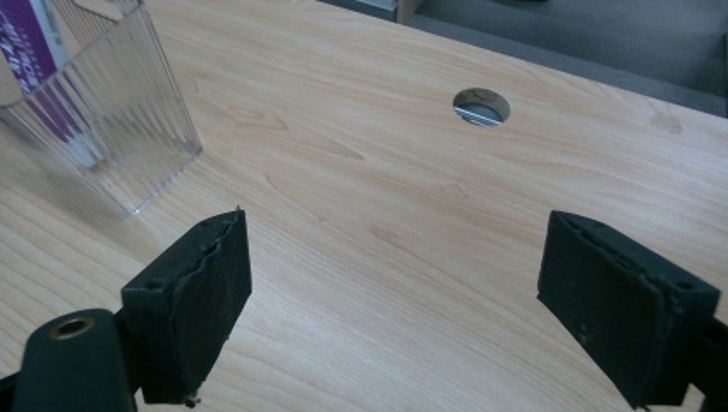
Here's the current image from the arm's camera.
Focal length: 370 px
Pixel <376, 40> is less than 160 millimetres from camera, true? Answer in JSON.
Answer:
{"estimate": false}
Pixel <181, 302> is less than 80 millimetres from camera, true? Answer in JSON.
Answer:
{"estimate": true}
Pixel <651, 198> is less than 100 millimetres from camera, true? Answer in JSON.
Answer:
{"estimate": false}
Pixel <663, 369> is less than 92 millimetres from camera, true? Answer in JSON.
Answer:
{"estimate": true}
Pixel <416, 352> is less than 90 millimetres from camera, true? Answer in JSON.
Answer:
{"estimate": false}
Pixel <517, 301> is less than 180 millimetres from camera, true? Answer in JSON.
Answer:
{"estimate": false}
